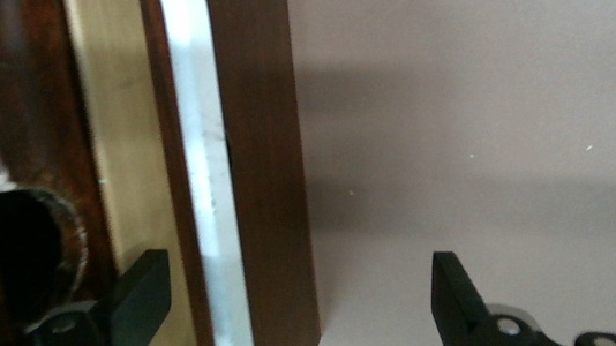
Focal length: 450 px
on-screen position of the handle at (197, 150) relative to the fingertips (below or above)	above
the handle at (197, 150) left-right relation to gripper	left
